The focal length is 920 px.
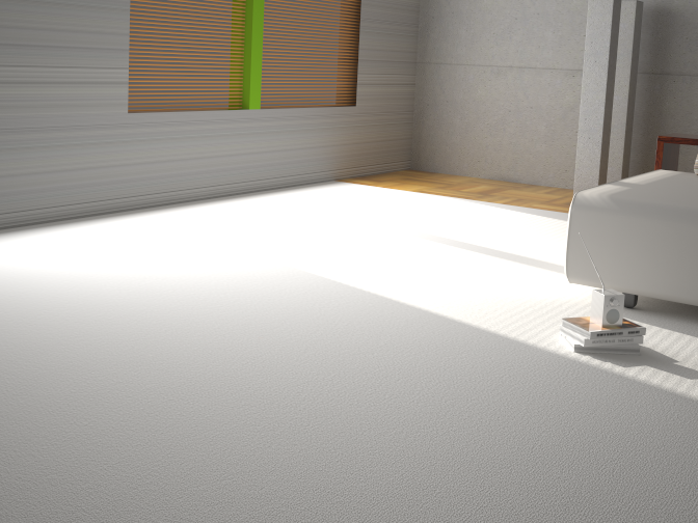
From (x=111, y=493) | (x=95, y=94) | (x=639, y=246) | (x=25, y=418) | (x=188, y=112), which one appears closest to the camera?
(x=111, y=493)

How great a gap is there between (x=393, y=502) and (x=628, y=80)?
6.12 m

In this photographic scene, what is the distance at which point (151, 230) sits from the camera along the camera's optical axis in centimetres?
556

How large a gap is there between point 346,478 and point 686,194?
8.95 ft

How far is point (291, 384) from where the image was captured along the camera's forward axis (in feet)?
10.3

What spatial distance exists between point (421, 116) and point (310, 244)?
4118 millimetres

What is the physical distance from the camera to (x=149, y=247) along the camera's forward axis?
5106mm

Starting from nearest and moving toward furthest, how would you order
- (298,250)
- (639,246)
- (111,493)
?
(111,493)
(639,246)
(298,250)

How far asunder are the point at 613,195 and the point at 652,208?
0.21 meters

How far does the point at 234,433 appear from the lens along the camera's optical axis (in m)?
2.72

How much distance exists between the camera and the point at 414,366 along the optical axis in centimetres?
338

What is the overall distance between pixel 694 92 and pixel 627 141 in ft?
2.23

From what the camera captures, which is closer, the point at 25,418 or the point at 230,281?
the point at 25,418

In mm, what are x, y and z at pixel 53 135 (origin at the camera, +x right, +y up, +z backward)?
(-1815, 772, -5551)

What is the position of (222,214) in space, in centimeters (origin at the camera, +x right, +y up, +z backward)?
(-86, 32, -625)

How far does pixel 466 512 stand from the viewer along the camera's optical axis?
2345mm

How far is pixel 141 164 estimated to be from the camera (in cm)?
621

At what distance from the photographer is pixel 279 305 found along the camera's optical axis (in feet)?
13.4

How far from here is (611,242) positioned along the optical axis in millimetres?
4258

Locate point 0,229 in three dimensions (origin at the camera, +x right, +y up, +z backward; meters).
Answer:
(-2.05, 0.19, -5.36)

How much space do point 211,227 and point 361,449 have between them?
3307mm

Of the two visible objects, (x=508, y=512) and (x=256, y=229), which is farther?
(x=256, y=229)

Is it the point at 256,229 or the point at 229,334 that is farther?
the point at 256,229
